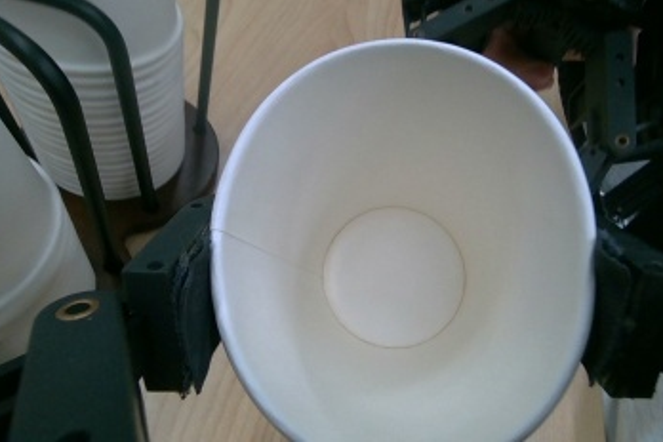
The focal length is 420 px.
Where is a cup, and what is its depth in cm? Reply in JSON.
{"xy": [401, 176], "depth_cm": 11.6}
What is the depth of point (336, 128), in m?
0.096
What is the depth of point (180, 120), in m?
0.219
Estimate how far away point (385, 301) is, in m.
0.123
